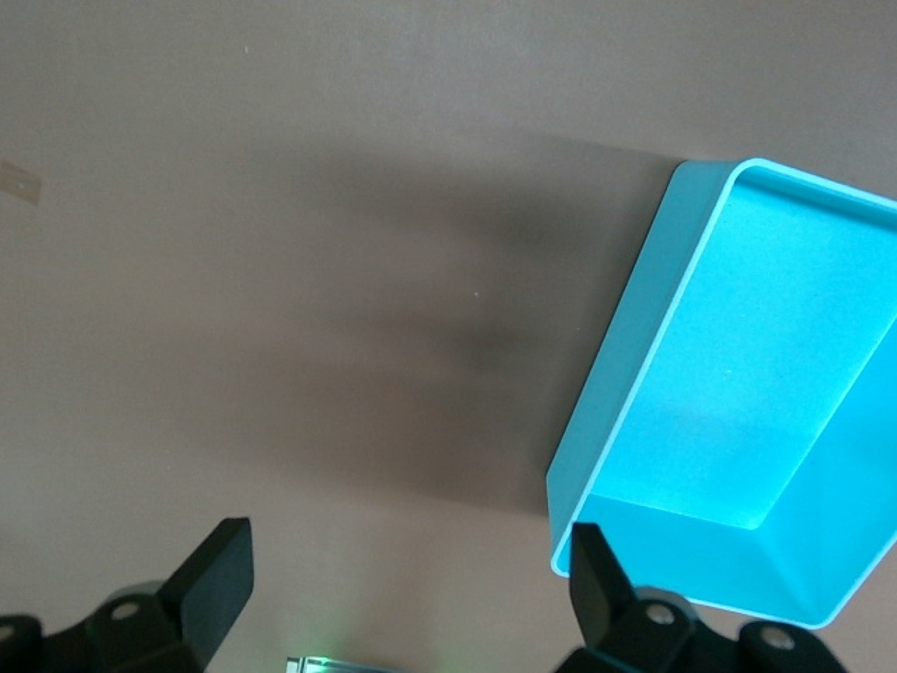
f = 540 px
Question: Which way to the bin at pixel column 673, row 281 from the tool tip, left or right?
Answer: right

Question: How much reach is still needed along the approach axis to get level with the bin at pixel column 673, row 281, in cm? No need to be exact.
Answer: 18

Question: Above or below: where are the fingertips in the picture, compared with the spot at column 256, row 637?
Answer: above

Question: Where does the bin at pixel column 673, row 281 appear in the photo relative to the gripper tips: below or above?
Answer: above

